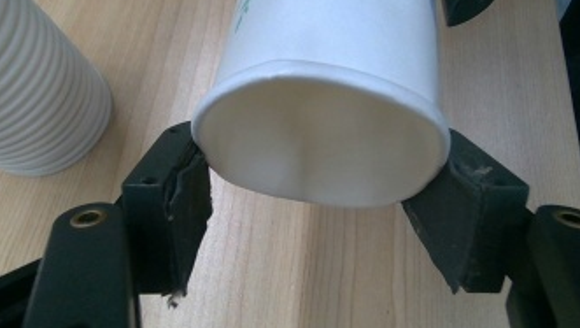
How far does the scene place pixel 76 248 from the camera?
2.55 inches

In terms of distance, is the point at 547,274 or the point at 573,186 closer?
the point at 547,274

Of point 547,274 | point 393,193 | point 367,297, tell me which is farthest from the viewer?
point 367,297

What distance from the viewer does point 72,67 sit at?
0.174 meters

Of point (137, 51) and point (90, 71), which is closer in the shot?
point (90, 71)

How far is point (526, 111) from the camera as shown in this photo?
0.644 ft

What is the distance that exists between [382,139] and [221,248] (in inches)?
4.82

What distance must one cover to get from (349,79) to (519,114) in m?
0.169

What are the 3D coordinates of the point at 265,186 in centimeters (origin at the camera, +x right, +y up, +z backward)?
(-0.7, -0.6, -10.1)

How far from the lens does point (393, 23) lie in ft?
0.234

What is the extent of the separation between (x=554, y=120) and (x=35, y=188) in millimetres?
270

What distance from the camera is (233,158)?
0.093 m

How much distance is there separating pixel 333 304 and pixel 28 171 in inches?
6.40

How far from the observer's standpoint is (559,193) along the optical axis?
0.595ft

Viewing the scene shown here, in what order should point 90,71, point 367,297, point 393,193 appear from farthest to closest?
point 90,71 → point 367,297 → point 393,193

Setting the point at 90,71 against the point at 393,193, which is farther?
the point at 90,71

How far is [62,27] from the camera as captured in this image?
9.09 inches

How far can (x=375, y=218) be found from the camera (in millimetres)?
182

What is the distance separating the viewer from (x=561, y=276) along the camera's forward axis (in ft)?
0.200

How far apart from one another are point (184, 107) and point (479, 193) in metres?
0.166

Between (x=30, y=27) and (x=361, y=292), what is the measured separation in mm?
177

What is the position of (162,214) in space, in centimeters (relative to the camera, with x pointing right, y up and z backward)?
(-2.6, -1.0, -7.7)

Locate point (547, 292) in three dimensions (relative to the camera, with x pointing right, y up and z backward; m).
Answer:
(0.043, -0.021, -0.064)
